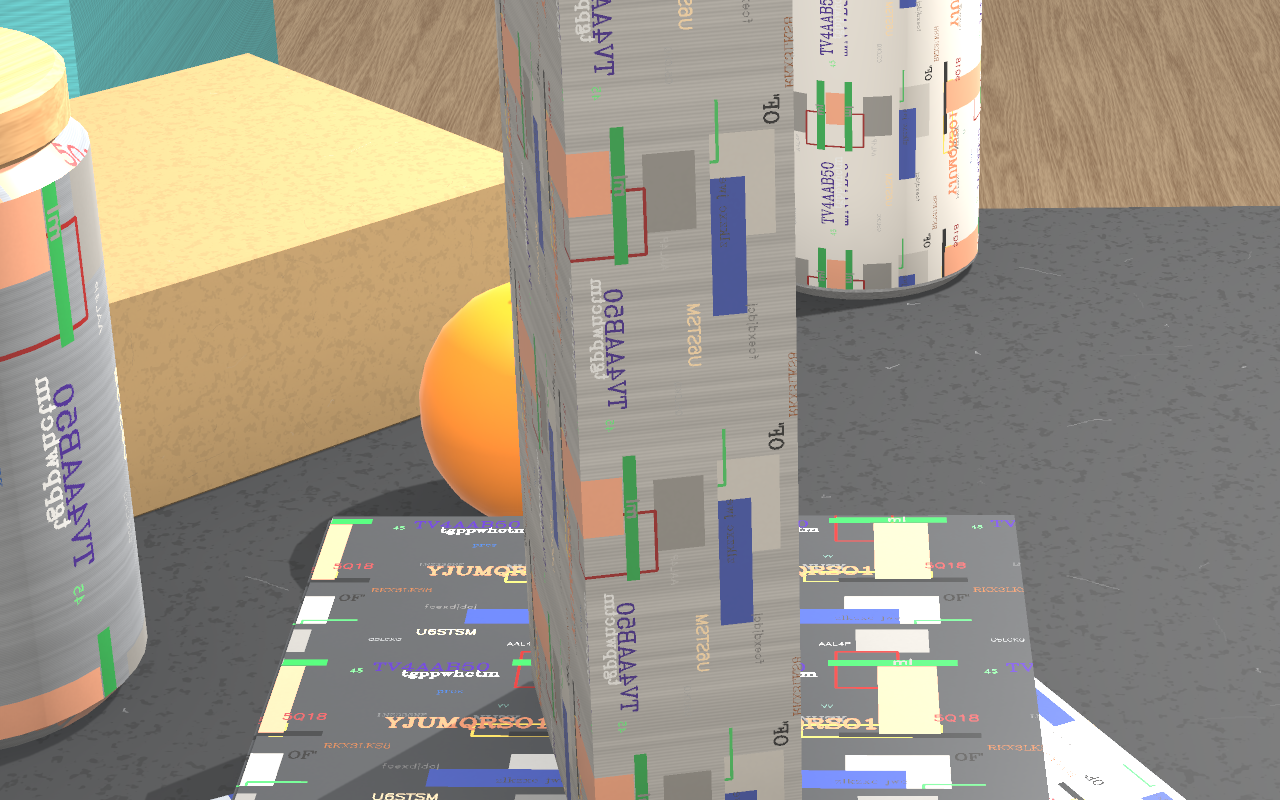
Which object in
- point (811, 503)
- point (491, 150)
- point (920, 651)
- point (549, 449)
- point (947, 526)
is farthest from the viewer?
point (491, 150)

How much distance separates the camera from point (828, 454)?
2.659ft

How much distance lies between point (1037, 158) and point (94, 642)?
2.26 metres

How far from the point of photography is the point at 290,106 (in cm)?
90.2

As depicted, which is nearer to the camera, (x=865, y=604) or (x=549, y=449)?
(x=549, y=449)

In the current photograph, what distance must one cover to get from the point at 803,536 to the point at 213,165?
10.92 inches

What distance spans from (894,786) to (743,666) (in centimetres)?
6.8

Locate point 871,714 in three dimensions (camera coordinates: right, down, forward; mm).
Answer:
(46, 62, 580)

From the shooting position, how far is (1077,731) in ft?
2.08

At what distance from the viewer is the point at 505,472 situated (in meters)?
0.74

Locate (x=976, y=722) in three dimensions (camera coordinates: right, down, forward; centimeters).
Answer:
(6.6, 6.3, 57.6)

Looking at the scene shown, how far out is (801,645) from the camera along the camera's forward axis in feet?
1.99

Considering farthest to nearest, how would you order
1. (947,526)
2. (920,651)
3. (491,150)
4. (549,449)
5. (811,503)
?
(491,150) > (811,503) > (947,526) > (920,651) > (549,449)

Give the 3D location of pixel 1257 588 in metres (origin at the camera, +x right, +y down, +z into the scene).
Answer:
(0.154, 0.047, 0.732)

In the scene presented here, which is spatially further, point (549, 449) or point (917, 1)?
point (917, 1)

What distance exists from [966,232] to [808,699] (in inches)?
13.98

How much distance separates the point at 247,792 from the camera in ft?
1.84

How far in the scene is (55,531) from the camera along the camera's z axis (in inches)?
26.11

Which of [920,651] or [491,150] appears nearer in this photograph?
[920,651]

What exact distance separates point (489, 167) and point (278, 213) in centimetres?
6.6

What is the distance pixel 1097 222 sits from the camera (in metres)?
0.96

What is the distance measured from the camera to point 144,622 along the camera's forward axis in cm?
71.1

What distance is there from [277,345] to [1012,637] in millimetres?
270
